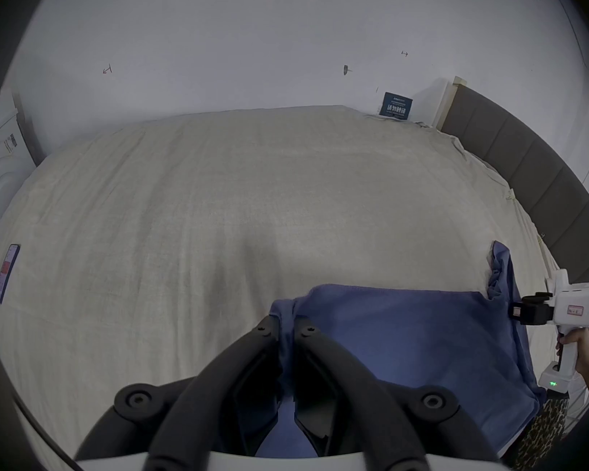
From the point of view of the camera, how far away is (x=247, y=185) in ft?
1.179

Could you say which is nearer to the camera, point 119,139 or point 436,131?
point 119,139

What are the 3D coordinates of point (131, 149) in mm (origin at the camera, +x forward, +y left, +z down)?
(428, 465, -243)

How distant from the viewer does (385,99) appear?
2.520ft

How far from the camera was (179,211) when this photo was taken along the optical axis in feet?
0.997

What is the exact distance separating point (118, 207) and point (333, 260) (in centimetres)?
39.4

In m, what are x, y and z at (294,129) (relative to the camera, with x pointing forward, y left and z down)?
(0.541, -0.001, -0.305)

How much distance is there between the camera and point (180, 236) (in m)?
0.274

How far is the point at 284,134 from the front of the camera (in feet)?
1.690

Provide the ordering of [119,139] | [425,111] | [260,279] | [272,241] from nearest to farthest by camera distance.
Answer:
[260,279], [272,241], [119,139], [425,111]

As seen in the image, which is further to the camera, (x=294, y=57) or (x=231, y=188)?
(x=294, y=57)

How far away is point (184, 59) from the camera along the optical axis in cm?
49.5

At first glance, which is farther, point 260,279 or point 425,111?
point 425,111

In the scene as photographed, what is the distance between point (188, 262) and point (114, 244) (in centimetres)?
14.5

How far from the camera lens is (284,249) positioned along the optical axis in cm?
28.6

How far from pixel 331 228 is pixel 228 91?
2.341 feet

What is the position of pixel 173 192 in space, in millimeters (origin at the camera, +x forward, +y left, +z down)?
(329, 223, -77)

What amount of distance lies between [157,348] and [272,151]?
1.433ft

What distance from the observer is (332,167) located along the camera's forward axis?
1.399 ft

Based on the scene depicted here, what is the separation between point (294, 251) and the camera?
28.6cm

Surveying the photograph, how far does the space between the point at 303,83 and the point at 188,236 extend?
2.495 ft

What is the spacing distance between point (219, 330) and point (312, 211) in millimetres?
227

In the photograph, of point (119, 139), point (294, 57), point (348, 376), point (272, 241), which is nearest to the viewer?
point (348, 376)
